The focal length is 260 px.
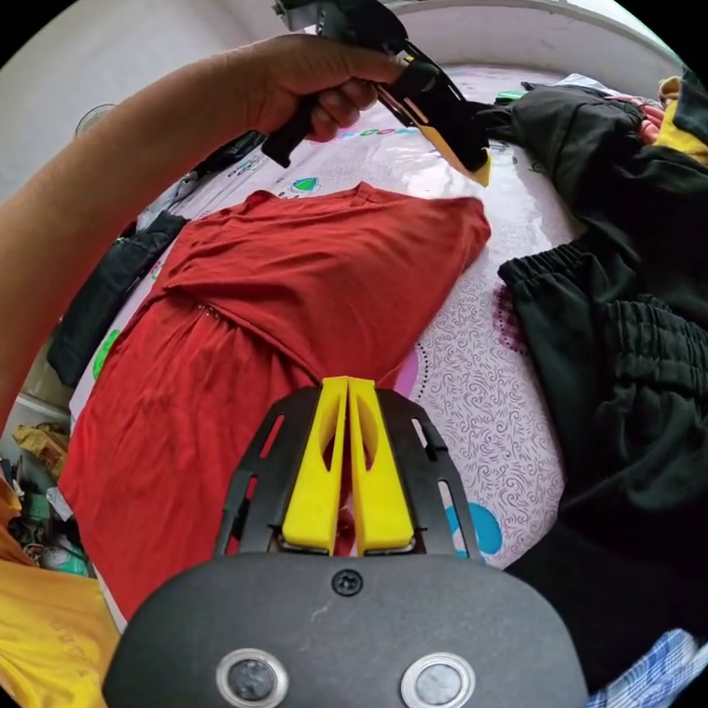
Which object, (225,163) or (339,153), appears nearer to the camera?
(339,153)

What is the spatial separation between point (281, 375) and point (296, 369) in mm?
19

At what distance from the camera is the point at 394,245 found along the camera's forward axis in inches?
9.70

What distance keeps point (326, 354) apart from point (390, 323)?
6.0cm

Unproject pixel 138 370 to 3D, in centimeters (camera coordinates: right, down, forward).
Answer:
(-36.9, 2.0, 35.6)

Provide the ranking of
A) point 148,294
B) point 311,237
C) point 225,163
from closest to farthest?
point 311,237
point 148,294
point 225,163

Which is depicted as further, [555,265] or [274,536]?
[555,265]

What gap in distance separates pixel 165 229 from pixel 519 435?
93.4 cm

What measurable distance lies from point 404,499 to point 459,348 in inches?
6.21

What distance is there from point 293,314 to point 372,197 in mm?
200

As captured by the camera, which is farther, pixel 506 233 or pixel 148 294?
pixel 148 294

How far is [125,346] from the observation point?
16.52 inches

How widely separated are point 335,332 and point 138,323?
48.6cm

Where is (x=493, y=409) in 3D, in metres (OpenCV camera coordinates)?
(0.100, 0.038, 0.169)

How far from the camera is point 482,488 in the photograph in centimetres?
14.7

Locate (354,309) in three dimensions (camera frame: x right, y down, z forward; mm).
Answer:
(0, -40, 232)

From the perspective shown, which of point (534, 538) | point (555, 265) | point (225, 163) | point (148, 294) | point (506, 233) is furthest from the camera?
point (225, 163)

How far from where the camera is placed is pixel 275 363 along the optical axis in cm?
24.0

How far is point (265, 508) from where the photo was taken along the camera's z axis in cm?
5.9

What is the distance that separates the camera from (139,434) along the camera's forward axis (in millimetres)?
284

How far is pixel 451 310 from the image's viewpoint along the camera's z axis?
0.218m

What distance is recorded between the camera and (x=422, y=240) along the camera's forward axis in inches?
9.35

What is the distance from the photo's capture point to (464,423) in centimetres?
17.2
